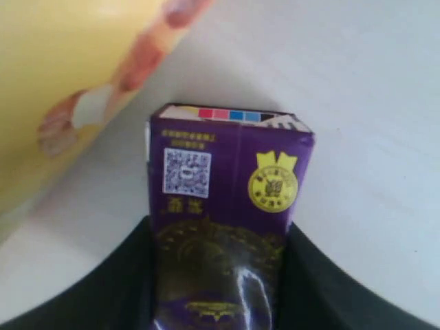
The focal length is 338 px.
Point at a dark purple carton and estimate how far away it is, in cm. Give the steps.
Position in the image: (227, 199)
Opposite edges: (151, 217), (290, 217)
Size in the image = 290 − 151 = 139 px
Real size ≈ 3.7 cm
Distance = focal length × real size ÷ size in the image = 338 × 3.7 ÷ 139 = 9.0 cm
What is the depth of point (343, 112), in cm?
12.4
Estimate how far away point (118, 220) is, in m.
0.14
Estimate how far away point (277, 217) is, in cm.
8.8
